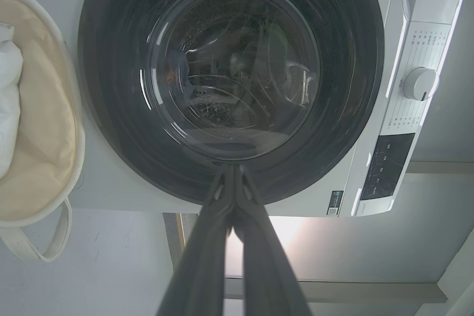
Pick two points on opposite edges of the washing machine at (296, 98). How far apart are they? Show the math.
Physical size ≈ 64.4 cm
Endpoints: (84, 98), (431, 98)
Size in the image = 431 - 84 = 347 px
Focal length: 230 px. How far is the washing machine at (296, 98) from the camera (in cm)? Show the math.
Distance = focal length * physical size / size in the image = 230 * 64.4 / 347 = 42.7 cm
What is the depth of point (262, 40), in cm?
41.5
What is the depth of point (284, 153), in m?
0.46
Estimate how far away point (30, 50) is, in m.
0.38
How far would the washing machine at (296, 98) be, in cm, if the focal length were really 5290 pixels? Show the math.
Distance = focal length * physical size / size in the image = 5290 * 64.4 / 347 = 981.8 cm
